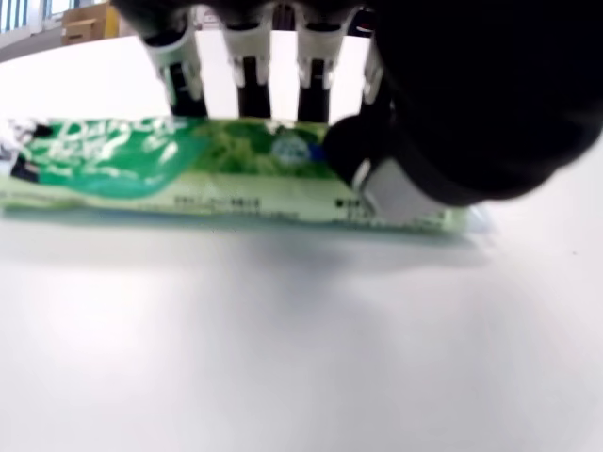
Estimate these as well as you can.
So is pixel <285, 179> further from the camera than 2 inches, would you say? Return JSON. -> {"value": true}
